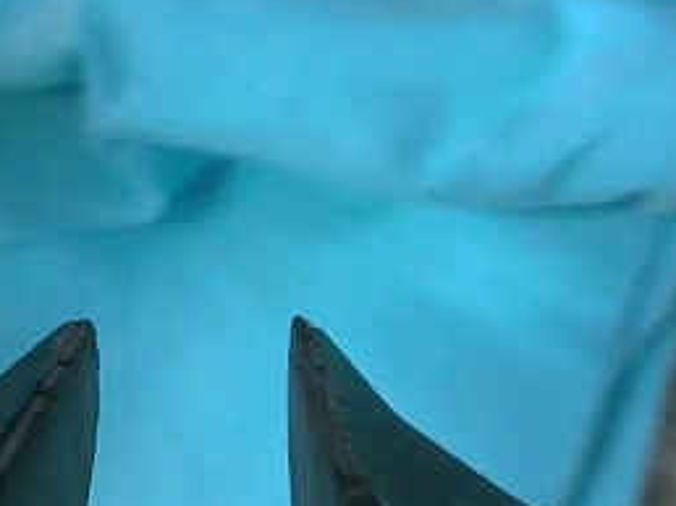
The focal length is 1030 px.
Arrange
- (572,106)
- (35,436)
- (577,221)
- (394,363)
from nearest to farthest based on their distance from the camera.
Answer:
(35,436), (572,106), (577,221), (394,363)

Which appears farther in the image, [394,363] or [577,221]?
[394,363]

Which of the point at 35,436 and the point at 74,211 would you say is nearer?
the point at 35,436

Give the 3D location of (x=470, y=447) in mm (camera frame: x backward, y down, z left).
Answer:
(-220, 40, -27)

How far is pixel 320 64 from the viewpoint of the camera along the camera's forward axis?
18.3cm

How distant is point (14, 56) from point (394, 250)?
0.090 metres

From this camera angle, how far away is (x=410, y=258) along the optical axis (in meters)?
0.222

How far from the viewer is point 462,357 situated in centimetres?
22.0

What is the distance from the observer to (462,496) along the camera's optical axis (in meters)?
0.086

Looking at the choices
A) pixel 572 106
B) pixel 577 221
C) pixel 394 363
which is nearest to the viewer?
pixel 572 106

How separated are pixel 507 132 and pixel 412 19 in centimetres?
2.6

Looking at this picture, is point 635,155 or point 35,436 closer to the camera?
point 35,436

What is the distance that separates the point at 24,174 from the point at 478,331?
0.111m

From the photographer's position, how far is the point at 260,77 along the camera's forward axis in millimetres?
185

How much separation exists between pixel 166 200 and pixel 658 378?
0.363 feet

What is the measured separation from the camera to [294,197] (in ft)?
0.759

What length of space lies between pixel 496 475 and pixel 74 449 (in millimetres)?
112

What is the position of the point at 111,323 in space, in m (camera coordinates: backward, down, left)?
(-0.250, 0.017, 0.056)

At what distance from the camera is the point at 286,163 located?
0.628 ft

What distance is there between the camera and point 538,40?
180 mm

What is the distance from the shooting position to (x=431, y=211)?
21.7cm

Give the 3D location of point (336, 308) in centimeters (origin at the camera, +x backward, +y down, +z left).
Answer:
(-23.2, 1.2, 0.1)

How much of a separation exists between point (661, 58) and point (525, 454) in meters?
0.084
